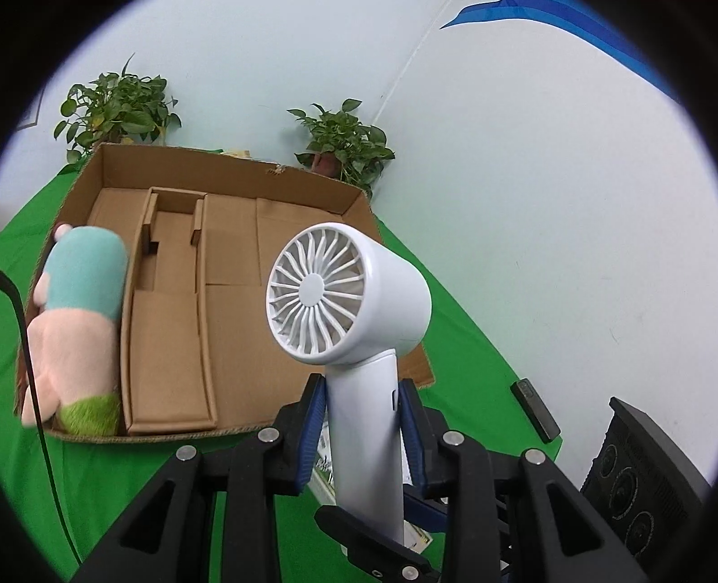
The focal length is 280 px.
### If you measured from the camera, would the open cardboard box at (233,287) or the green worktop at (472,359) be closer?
The open cardboard box, by the look of it.

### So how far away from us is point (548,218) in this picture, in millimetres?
Depth: 532 mm.

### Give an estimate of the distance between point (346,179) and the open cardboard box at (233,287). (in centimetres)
Around 83.5 cm, point to point.

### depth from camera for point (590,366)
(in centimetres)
Roughly 43.1 cm from the viewpoint.

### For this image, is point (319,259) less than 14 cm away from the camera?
Yes.

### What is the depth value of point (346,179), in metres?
1.019 m from the camera.

